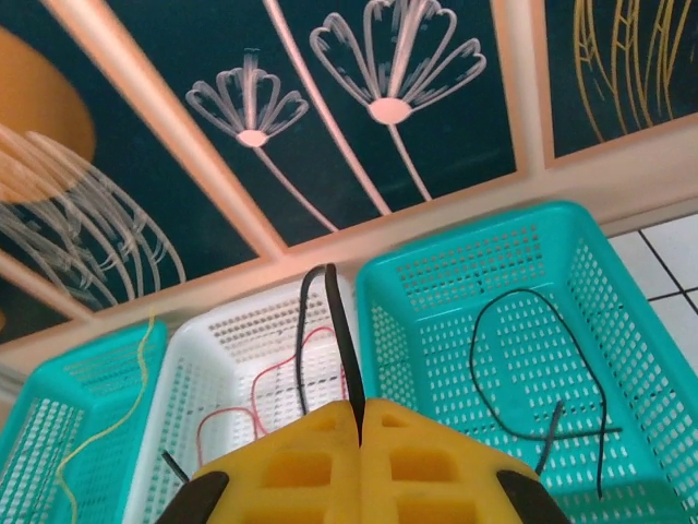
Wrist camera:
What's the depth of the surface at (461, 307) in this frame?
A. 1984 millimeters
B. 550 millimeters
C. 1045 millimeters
B
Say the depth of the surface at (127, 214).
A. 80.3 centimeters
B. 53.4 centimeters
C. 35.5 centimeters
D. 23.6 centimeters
B
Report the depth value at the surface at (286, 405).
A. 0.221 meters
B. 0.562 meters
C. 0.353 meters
B
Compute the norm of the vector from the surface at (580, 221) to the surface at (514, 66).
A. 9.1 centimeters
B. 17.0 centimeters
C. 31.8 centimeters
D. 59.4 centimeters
B
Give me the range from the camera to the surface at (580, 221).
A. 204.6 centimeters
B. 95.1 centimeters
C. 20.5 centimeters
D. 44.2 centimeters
D
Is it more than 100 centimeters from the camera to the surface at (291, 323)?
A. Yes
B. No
B
